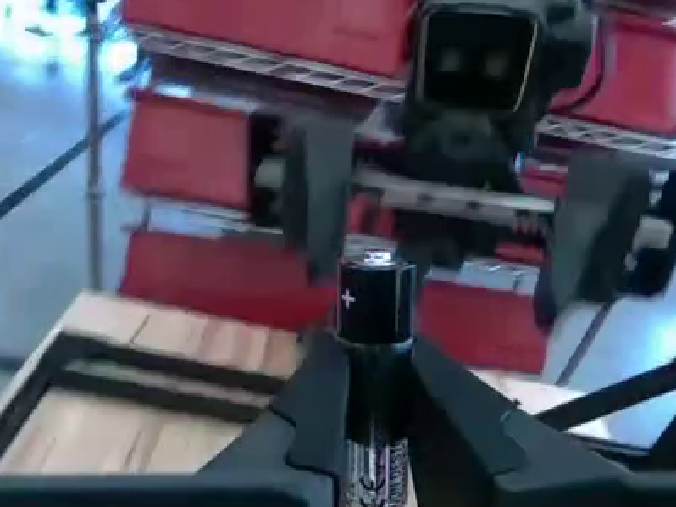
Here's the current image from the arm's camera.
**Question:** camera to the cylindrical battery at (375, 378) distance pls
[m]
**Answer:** 0.093 m.

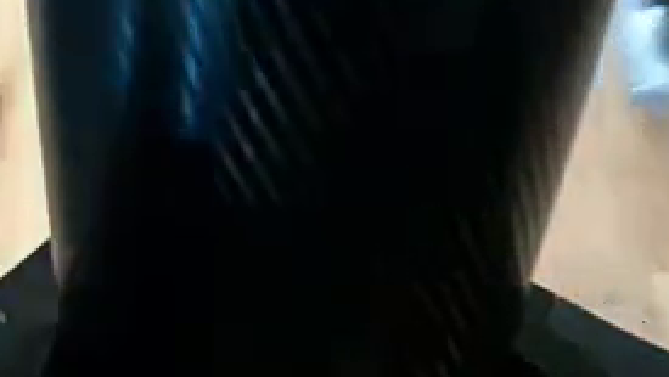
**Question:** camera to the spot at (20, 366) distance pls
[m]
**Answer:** 0.059 m.

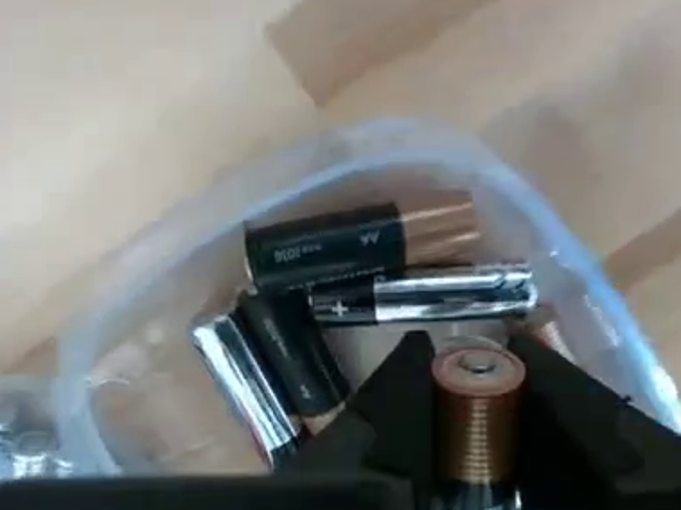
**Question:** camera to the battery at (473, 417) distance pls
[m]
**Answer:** 0.080 m.

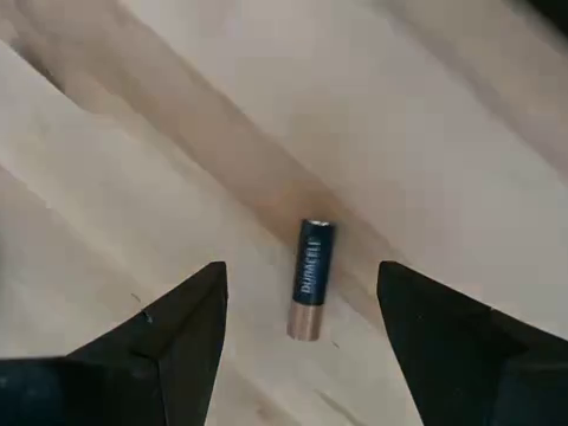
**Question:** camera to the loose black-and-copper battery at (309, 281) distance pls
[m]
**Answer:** 0.157 m.

